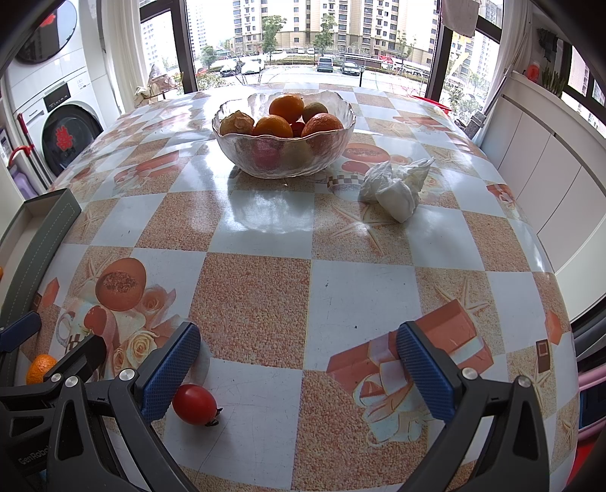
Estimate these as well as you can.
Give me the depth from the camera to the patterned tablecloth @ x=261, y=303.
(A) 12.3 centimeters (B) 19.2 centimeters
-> A
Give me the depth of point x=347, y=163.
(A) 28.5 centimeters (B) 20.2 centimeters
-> B
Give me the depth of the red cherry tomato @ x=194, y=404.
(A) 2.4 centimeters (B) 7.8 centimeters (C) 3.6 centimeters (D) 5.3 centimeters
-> B
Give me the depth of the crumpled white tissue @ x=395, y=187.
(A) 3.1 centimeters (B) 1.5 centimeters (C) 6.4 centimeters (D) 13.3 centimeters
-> D
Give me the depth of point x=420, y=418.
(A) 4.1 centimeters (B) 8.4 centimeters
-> B
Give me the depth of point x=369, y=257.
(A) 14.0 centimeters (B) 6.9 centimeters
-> A
